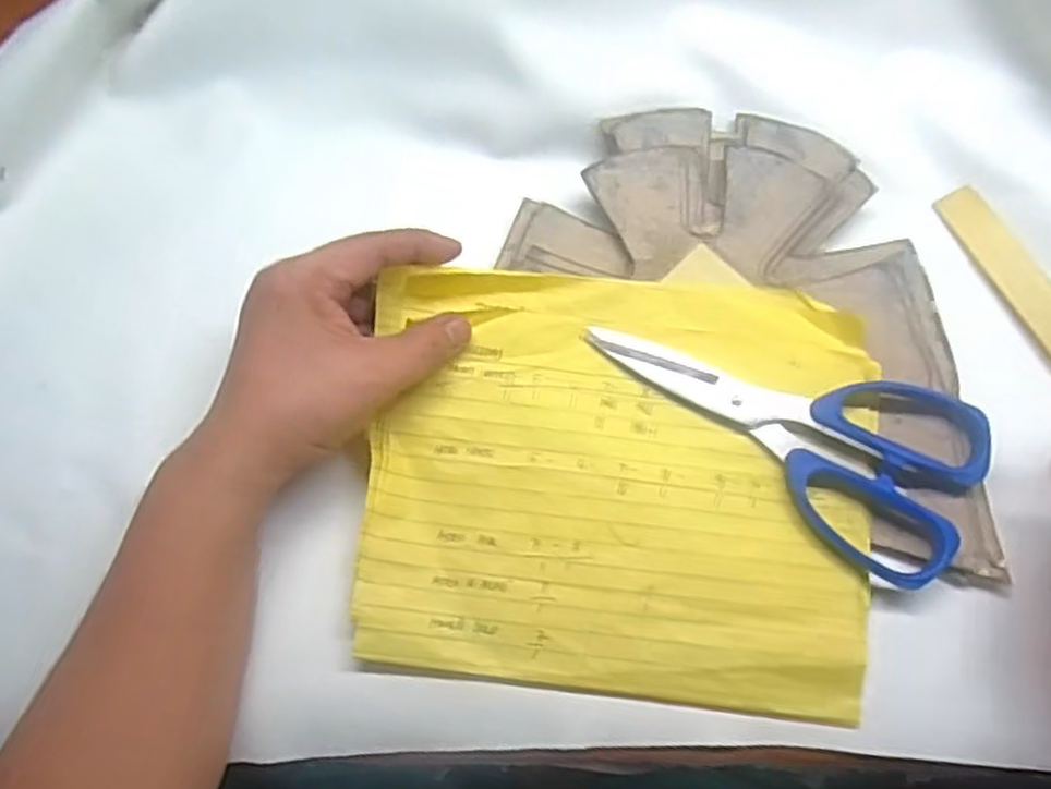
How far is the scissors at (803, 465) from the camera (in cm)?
36.3
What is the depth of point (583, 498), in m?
0.342
